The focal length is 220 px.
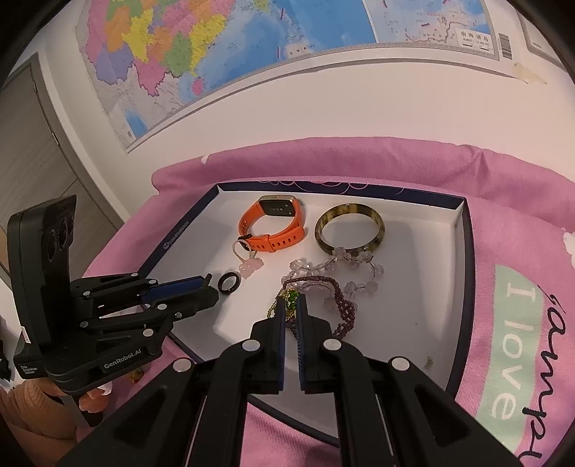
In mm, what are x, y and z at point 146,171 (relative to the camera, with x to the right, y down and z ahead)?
(-473, -256, 586)

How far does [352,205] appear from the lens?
0.200 meters

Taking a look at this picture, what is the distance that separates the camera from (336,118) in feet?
0.757

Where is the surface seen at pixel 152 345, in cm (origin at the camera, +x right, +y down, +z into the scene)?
(-8.0, 5.7, 10.3)

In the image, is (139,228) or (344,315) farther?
(139,228)

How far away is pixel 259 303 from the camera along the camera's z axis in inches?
6.83

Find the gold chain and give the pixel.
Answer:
(274, 308)

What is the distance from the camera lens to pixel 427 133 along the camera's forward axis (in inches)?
7.28

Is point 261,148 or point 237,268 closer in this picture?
point 237,268

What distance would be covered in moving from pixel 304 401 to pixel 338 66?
1.001 feet

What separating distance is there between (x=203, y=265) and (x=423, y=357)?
218 millimetres

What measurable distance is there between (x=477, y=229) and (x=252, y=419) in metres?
0.229

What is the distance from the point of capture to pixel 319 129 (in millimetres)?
254

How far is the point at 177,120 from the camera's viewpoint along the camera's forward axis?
0.350 m

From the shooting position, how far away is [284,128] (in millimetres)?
276

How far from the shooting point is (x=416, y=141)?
0.194 metres

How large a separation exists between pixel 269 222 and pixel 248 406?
0.179m

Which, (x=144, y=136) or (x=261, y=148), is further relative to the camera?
(x=144, y=136)
